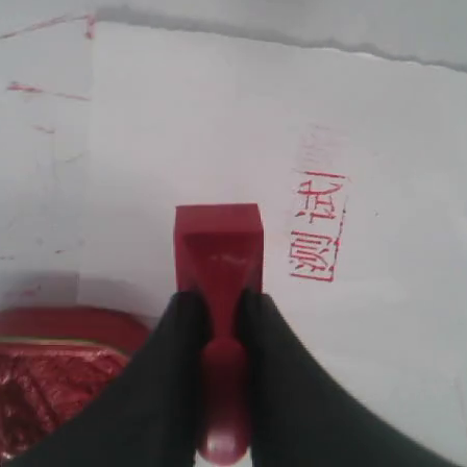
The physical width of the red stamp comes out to 0.018 m.
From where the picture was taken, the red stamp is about 0.181 m away.
